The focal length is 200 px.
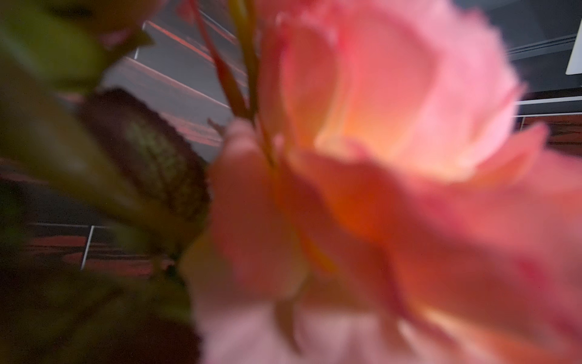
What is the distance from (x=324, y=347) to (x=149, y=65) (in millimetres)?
388

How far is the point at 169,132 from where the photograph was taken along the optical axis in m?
0.077

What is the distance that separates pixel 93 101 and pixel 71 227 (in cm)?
32.6

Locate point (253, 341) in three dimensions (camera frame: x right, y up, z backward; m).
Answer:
(-0.012, -0.041, -0.056)

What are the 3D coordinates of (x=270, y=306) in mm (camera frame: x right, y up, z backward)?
(-8, -32, -57)

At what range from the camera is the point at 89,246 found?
0.913 feet

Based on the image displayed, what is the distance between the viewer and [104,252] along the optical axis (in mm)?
290

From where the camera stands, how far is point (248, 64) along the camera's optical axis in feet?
0.218

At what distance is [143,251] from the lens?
74mm

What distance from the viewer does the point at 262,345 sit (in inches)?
2.41

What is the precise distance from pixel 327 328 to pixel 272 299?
1.7 centimetres

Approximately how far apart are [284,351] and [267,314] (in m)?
0.010

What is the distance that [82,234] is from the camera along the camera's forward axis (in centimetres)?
27.2

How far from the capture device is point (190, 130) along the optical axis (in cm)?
34.5

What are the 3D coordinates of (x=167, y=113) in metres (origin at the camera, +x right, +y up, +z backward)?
(-0.206, 0.105, -0.321)

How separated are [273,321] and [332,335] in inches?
0.65

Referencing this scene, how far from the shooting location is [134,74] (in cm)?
28.7
